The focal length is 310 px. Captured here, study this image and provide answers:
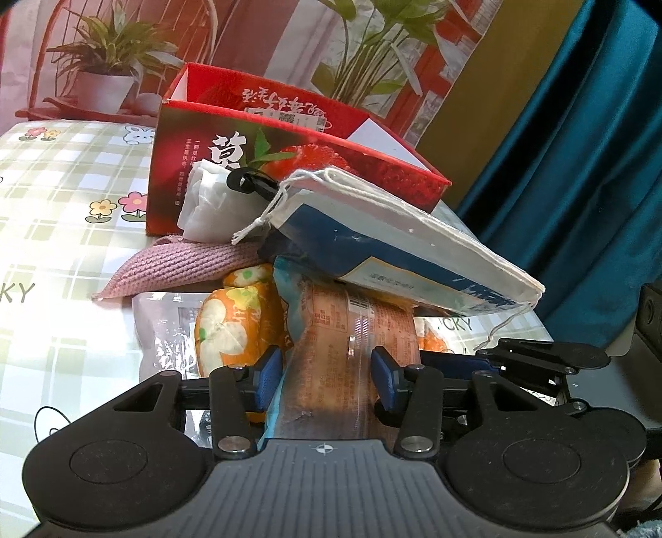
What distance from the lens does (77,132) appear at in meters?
0.31

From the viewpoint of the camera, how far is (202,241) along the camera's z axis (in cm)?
21.8

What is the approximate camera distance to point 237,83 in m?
0.34

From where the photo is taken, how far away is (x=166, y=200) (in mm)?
225

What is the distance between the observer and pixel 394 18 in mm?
426

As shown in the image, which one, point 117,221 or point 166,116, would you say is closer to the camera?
point 166,116

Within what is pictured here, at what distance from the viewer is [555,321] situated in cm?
49.8

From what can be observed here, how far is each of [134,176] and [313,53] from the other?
0.40 metres

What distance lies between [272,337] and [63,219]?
8.99 inches

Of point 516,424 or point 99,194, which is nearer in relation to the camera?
point 516,424

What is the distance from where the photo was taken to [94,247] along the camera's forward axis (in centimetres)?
20.6

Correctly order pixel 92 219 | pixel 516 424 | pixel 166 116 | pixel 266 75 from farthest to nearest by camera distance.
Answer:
1. pixel 266 75
2. pixel 92 219
3. pixel 166 116
4. pixel 516 424

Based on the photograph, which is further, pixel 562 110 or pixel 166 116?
pixel 562 110

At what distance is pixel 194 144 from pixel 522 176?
808 mm

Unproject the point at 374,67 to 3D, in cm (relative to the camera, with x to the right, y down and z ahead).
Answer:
(9.9, -41.1, 50.1)

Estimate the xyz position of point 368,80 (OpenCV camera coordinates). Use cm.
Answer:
(8.7, -38.9, 52.3)

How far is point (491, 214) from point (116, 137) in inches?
35.04

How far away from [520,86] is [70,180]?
928mm

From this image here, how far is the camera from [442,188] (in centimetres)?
31.3

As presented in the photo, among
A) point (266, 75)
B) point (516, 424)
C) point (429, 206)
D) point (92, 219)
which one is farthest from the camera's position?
point (266, 75)

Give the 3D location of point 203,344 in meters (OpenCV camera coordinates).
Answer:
(-0.070, 0.040, 0.168)

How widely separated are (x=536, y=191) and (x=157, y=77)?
799 mm

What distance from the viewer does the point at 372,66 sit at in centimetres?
50.1
